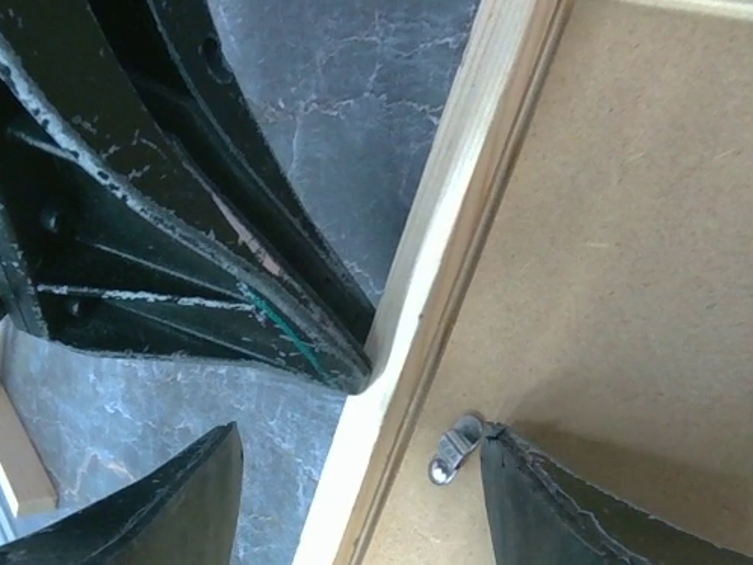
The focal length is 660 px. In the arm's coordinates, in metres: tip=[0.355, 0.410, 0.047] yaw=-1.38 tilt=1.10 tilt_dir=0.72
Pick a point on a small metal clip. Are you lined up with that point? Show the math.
Small metal clip: pixel (461, 438)
Spot straight below the gripper: (432, 430)
Offset right in the image: about 0.010 m
Offset up in the image: about -0.001 m
Image right, in the arm's axes = (cos(yaw), sin(yaw)) = (cos(-1.38), sin(-1.38)) = (0.190, -0.982)
Image up, in the arm's axes = (-sin(yaw), cos(yaw)) = (0.982, 0.190)
Move = offset right * image right + offset up * image up = 0.010 * (0.190, -0.982) + (-0.001) * (0.982, 0.190) = (0.001, -0.010) m
Goal = tip + move = (0.355, 0.410) + (0.001, -0.010) = (0.356, 0.400) m
Distance to move = sqrt(0.001^2 + (-0.010)^2) = 0.010 m
Lined up (within 0.02 m)? 0.010 < 0.02, so yes
